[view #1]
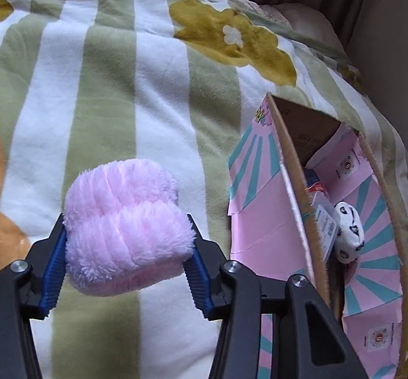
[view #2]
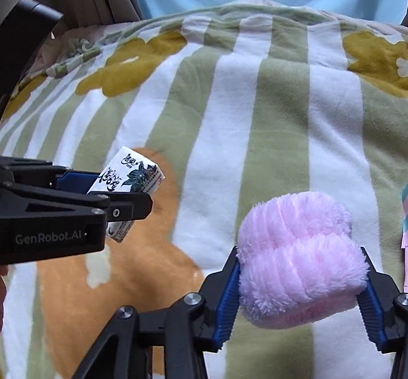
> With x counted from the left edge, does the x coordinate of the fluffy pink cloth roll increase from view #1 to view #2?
Yes
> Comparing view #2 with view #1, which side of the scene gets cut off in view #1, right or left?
Left
